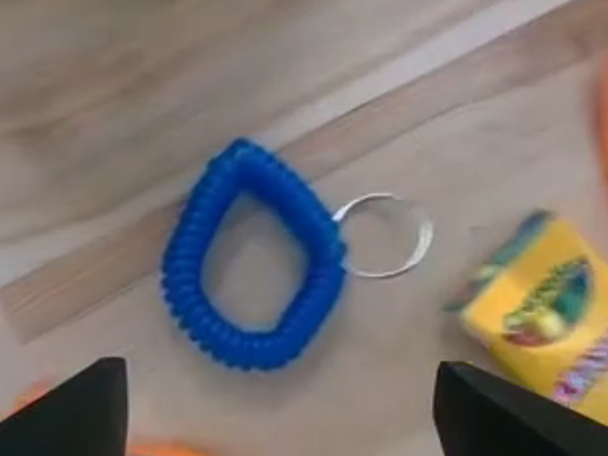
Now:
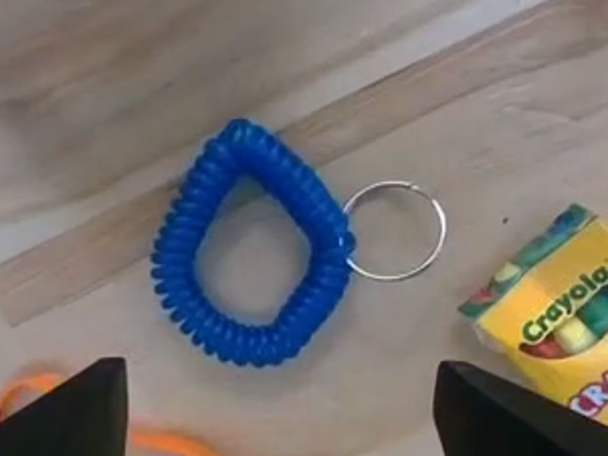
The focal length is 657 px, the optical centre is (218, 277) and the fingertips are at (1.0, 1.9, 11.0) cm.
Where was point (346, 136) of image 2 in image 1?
[332, 155]
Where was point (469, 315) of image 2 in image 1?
[453, 311]
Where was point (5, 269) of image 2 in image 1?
[17, 286]
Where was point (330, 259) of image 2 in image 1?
[325, 262]
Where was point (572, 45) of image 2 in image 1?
[519, 76]
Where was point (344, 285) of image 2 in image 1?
[339, 287]
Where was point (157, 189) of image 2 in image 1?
[164, 207]
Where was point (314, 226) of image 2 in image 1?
[309, 234]
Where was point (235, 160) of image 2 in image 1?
[237, 175]
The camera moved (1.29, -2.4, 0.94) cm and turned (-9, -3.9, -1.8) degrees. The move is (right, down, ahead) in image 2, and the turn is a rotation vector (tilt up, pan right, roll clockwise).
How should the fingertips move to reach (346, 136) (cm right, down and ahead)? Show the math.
In image 1: (332, 155)
Lens distortion: small
With the camera's turn undone = (332, 155) rotated by (9, 3.9, 1.8) degrees = (390, 46)
Disparity in y = 46 - 136 = -90 px
Pixels from centre = 46 - 277 = -231 px
Depth = (focal length × move down - pixels from centre × move ahead) / disparity = (657 × (-2.4) - (-231) × 0.94) / (-90) = (-1576.8 - (-217.14)) / (-90) = -1359.66 / (-90) = 15.1 cm
Right of the camera = (x - centre x) × depth / focal length = (346 - 218) × 15.1 / 657 = 2.9 cm
Down from the camera = (y - centre y) × depth / focal length = (136 - 277) × 15.1 / 657 = -3.2 cm
Offset = (right, down, depth) - fingertips = (2.9, -3.2, 15.1) - (1.0, 1.9, 11.0) = (1.9, -5.1, 4.1) cm
Would closing now pinch that exact spot? no
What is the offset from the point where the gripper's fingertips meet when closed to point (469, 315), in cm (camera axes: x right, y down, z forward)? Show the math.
In image 1: (453, 311)
Lens distortion: small
With the camera's turn undone = (453, 311) rotated by (9, 3.9, 1.8) degrees = (506, 215)
Disparity in y = 215 - 315 = -100 px
Pixels from centre = 215 - 277 = -62 px
Depth = (focal length × move down - pixels from centre × move ahead) / disparity = (657 × (-2.4) - (-62) × 0.94) / (-100) = (-1576.8 - (-58.28)) / (-100) = -1518.52 / (-100) = 15.2 cm
Right of the camera = (x - centre x) × depth / focal length = (469 - 218) × 15.2 / 657 = 5.8 cm
Down from the camera = (y - centre y) × depth / focal length = (315 - 277) × 15.2 / 657 = 0.9 cm
Offset = (right, down, depth) - fingertips = (5.8, 0.9, 15.2) - (1.0, 1.9, 11.0) = (4.8, -1.0, 4.2) cm
Would closing now pinch that exact spot? no
